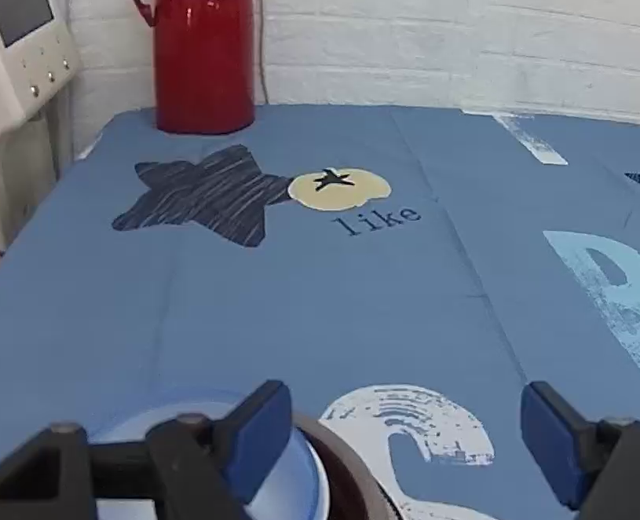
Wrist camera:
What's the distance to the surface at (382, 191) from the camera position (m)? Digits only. 0.602
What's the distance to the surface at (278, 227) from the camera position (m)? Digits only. 0.536
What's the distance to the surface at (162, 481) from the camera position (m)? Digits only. 0.083
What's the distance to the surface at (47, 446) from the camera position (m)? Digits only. 0.090
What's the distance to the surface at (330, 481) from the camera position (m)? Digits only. 0.232
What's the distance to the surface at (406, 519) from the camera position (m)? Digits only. 0.284
